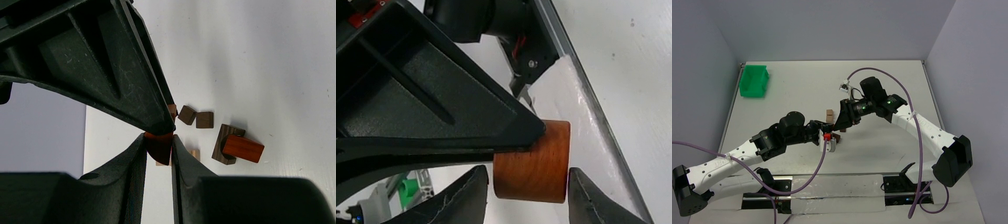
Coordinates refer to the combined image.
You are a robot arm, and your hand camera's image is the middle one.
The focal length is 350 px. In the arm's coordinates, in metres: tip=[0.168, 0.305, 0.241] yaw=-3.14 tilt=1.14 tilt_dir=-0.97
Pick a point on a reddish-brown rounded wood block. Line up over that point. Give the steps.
Reddish-brown rounded wood block: pixel (530, 160)
Going straight down, the gripper lands at: (526, 173)
Gap right in the picture: about 0.009 m
Gap up in the picture: about 0.006 m
Picture right, in the arm's axes = (cos(yaw), sin(yaw)) = (cos(-3.14), sin(-3.14)) = (-1.000, -0.002)
Picture up, in the arm's axes = (-sin(yaw), cos(yaw)) = (0.002, -1.000)
Move = gap right * picture right + gap up * picture up = 0.009 * (-1.000, -0.002) + 0.006 * (0.002, -1.000) = (-0.009, -0.006) m
New position = tip + move = (0.168, 0.305) + (-0.009, -0.006) = (0.159, 0.299) m
Length of the move = sqrt((-0.009)^2 + (-0.006)^2) = 0.011 m
Lined up before the move (within 0.02 m)? 0.011 < 0.02, so yes
